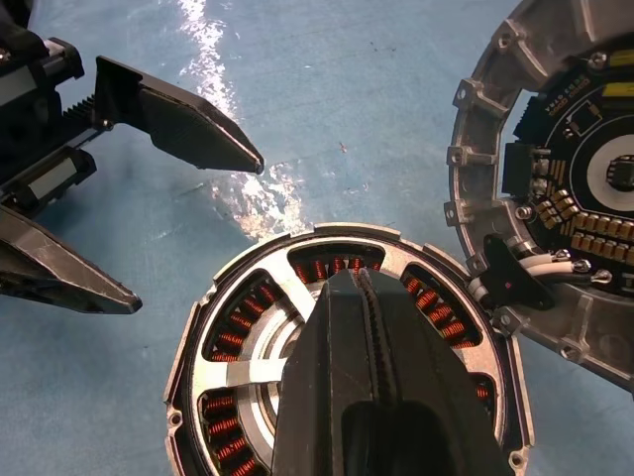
Estimate how far from the lens pixel <220, 119> is. Reply in plain English. Its depth is about 14.4 centimeters.
Does the camera see pixel <593, 398> at a greater distance than pixel <619, 146>? Reply YES or NO. YES
So how far away from us is pixel <550, 40> in this picture? Reply in plain English. The depth is 8.3 centimeters.
Which is at a greater distance from the camera, pixel <313, 158> or pixel <597, 369>? Reply in plain English. Pixel <313, 158> is the farther one.
From the viewpoint of this shot, is pixel <557, 34> under 4 centimeters away? Reply YES or NO. NO
How far would I have to move to get from pixel <313, 158> to pixel <593, 398> in a straight line? Reply in plain English. That's roughly 14.3 centimeters.
How far would I have to move to get from pixel <619, 146> to pixel <557, 34> in a straight line? Reply in plain English. Estimated: 2.7 centimeters.
